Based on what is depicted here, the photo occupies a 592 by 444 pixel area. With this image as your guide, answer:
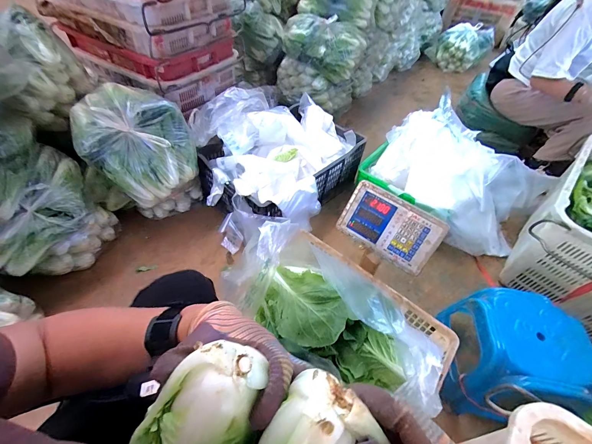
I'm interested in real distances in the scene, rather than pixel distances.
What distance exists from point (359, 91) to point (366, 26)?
34.0 centimetres

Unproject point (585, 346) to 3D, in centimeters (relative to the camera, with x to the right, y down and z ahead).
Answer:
(65.0, 27.9, 64.9)

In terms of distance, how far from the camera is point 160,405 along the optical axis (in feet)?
0.64

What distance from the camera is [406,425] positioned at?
0.18 m

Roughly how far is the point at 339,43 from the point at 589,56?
101.9 cm

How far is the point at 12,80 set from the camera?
2.439 feet

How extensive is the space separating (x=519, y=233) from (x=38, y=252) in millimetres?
1693

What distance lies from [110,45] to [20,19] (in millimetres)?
278

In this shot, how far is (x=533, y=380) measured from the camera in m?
0.61

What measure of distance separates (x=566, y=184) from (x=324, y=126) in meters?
0.86

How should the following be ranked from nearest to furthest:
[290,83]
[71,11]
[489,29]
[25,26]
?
[25,26] → [71,11] → [290,83] → [489,29]

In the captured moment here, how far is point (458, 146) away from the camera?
46.55 inches

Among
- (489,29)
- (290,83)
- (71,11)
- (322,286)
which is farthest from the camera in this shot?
(489,29)

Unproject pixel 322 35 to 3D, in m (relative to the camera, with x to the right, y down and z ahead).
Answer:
(0.133, -0.936, 1.450)

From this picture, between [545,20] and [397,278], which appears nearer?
[397,278]

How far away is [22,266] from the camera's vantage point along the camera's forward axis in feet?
2.56

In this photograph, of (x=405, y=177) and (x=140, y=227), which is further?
(x=405, y=177)

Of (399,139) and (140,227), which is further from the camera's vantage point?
(399,139)

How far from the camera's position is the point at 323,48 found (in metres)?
1.49

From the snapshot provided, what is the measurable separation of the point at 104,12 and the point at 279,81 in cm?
86.1

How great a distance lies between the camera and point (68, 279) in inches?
36.00

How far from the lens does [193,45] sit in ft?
3.63

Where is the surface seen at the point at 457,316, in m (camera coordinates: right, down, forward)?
(0.547, 0.319, 0.977)
